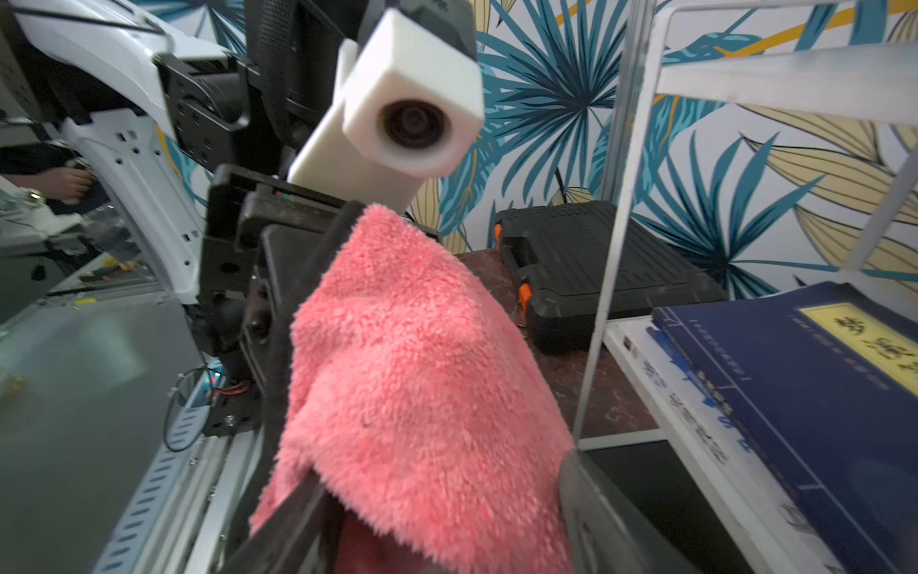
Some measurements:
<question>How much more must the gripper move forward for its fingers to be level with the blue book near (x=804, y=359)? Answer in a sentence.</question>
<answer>That'd be 8.7 cm.</answer>
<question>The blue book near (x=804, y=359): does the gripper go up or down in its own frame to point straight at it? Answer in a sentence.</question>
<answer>It's down in the gripper's frame.</answer>
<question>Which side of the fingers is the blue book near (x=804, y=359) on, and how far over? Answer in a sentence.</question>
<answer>It comes to 20.4 cm to the right.</answer>
